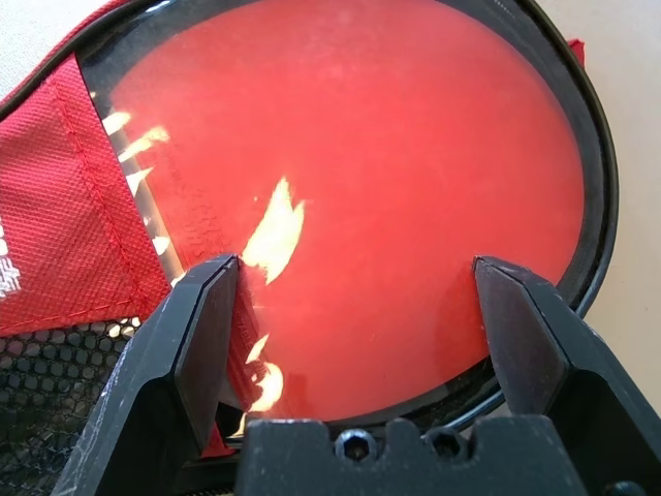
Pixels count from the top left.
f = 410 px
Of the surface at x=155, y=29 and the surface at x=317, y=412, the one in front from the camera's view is the surface at x=317, y=412.
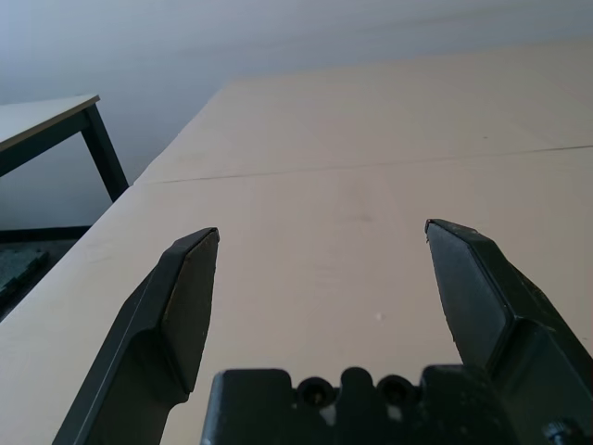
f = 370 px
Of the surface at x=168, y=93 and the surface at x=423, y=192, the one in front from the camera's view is the surface at x=423, y=192.
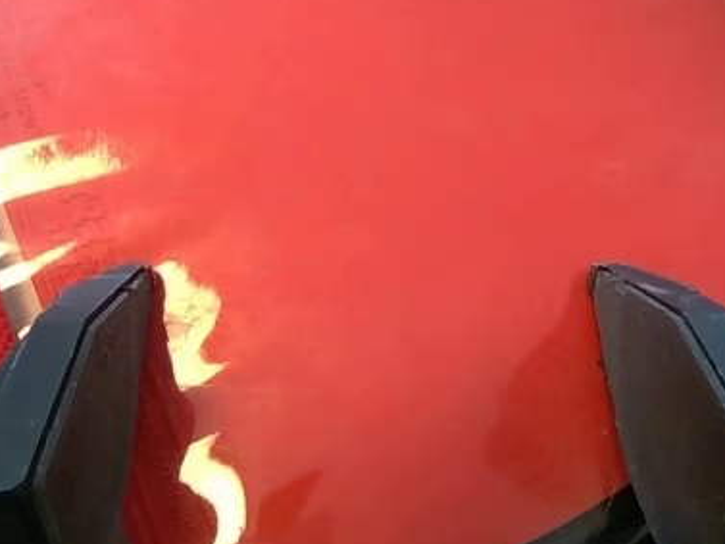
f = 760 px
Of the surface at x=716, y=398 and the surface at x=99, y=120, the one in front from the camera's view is the surface at x=716, y=398.
